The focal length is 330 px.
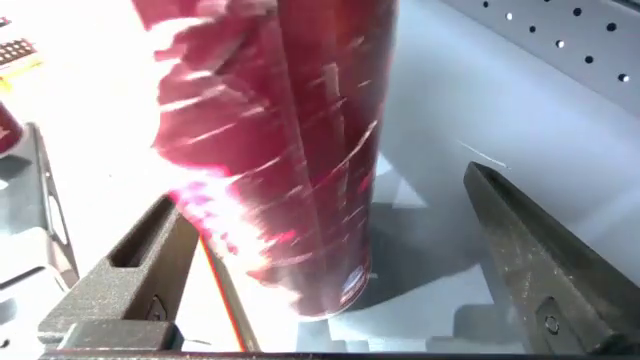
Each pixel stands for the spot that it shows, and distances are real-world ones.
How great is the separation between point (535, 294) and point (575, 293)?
1.4 centimetres

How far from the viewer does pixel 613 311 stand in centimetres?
6.4

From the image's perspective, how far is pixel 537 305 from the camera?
0.08m

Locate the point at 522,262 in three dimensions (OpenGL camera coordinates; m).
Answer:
(0.055, -0.022, -0.087)

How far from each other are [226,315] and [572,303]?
0.16m

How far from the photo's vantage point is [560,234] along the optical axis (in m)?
0.08

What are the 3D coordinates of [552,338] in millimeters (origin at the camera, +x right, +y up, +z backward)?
(56, -38, -77)

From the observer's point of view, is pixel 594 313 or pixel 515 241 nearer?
pixel 594 313

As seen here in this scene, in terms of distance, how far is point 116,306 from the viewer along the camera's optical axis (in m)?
0.07

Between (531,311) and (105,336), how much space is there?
99 mm

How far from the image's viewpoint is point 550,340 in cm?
7.8

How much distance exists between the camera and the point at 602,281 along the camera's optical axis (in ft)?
0.23

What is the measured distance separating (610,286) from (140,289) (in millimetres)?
101

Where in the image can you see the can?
(290, 150)

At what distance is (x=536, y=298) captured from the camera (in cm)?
8.2

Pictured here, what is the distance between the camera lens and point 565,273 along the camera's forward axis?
0.239ft
